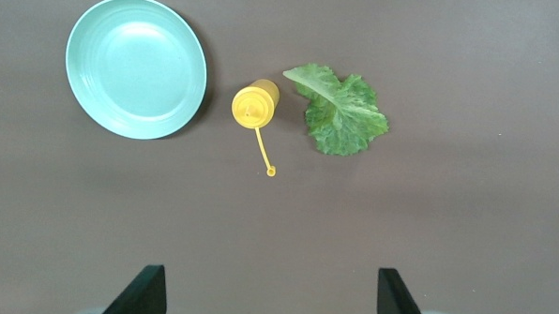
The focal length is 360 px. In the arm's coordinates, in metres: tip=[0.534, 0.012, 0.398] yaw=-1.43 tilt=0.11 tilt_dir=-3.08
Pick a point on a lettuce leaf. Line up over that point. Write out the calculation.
Lettuce leaf: pixel (343, 118)
Going straight down, the gripper lands at: (290, 123)
Error right in the image ~ 0.078 m
Error up in the image ~ 0.009 m
Image right, in the arm's axes = (cos(yaw), sin(yaw)) = (cos(-1.43), sin(-1.43)) = (0.140, -0.990)
Image up, in the arm's axes = (-sin(yaw), cos(yaw)) = (0.990, 0.140)
Move = error right * image right + error up * image up = 0.078 * (0.140, -0.990) + 0.009 * (0.990, 0.140) = (0.020, -0.076) m
Goal = tip + move = (0.534, 0.012) + (0.020, -0.076) = (0.554, -0.064) m
Distance to move = sqrt(0.020**2 + (-0.076)**2) = 0.079 m
Lined up to begin with (within 0.02 m)? 0.079 >= 0.02, so no
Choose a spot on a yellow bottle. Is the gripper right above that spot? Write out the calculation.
Yellow bottle: pixel (255, 100)
Going straight down, the gripper lands at: (290, 123)
Error right in the image ~ -0.034 m
Error up in the image ~ 0.051 m
Image right, in the arm's axes = (cos(yaw), sin(yaw)) = (cos(-1.43), sin(-1.43)) = (0.140, -0.990)
Image up, in the arm's axes = (-sin(yaw), cos(yaw)) = (0.990, 0.140)
Move = error right * image right + error up * image up = -0.034 * (0.140, -0.990) + 0.051 * (0.990, 0.140) = (0.046, 0.041) m
Goal = tip + move = (0.534, 0.012) + (0.046, 0.041) = (0.580, 0.053) m
Distance to move = sqrt(0.046**2 + 0.041**2) = 0.062 m
Lined up (within 0.02 m)? 0.062 >= 0.02, so no
